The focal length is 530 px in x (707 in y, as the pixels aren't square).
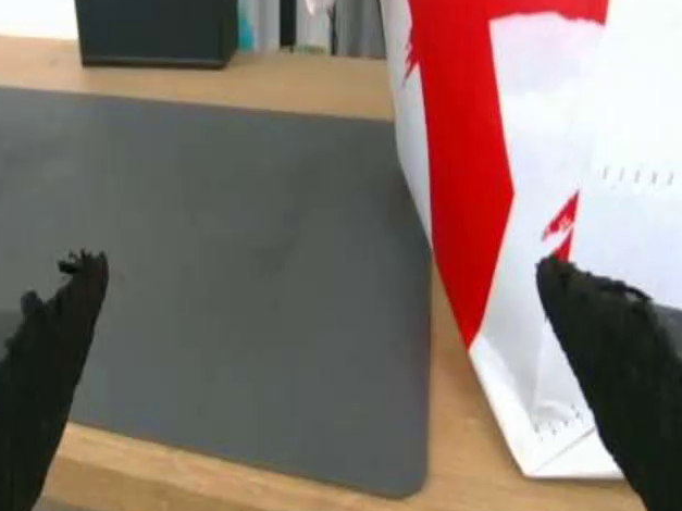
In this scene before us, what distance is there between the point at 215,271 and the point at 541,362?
20.1cm

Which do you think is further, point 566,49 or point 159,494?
point 159,494

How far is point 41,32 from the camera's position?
0.876m

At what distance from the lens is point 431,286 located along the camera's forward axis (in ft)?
1.131

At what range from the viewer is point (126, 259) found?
341mm

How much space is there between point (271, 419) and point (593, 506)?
14.3 cm

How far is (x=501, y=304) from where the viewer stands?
229 mm

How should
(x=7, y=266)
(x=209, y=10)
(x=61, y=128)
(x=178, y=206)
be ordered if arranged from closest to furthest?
1. (x=7, y=266)
2. (x=178, y=206)
3. (x=61, y=128)
4. (x=209, y=10)

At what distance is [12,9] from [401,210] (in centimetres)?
81.9

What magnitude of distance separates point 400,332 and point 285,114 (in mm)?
320

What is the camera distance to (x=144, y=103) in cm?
57.8

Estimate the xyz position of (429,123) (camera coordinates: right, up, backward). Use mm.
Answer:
(38, 44, -242)

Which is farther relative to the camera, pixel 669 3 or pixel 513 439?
pixel 513 439

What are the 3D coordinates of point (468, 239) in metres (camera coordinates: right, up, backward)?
(0.054, 0.005, -0.237)

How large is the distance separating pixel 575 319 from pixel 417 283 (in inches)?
8.93

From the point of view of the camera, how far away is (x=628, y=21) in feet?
0.581

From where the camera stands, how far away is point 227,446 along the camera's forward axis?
0.237 metres

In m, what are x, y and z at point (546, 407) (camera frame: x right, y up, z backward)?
(0.085, -0.048, -0.232)

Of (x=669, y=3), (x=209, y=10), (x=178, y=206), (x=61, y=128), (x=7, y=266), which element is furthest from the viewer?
(x=209, y=10)

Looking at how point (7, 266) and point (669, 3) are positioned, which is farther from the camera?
point (7, 266)

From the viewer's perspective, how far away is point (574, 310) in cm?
11.8

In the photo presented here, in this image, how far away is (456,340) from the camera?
1.010ft

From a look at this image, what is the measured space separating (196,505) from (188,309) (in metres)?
0.106
